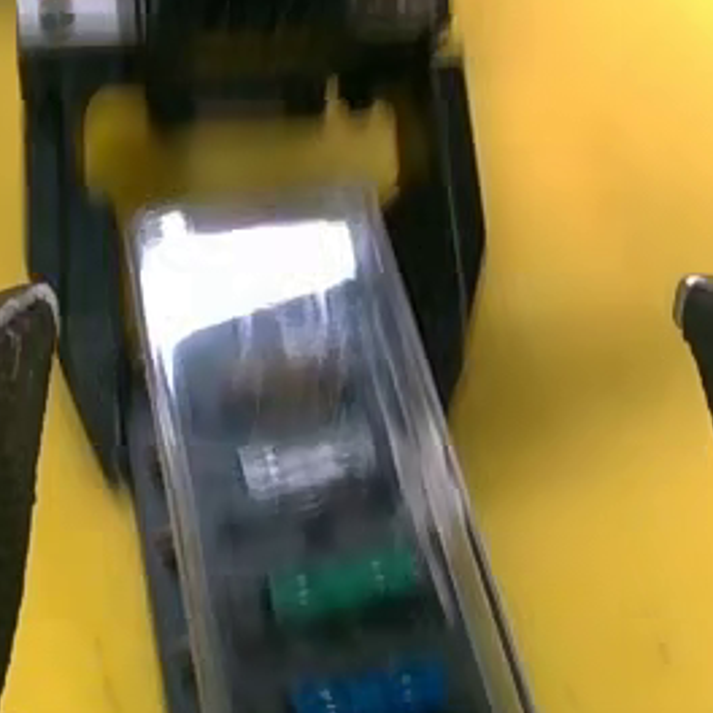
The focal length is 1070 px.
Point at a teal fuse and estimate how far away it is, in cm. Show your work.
Location: (333, 592)
Opposite edges: (272, 605), (422, 570)
Size in the image = √((422 - 272)² + (605 - 570)²) = 154 px
Real size ≈ 2.1 cm
Distance = focal length · real size / size in the image = 1070 · 2.1 / 154 = 14.6 cm
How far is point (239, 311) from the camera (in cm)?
16.0
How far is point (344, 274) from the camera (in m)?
0.164
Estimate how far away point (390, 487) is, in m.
0.151
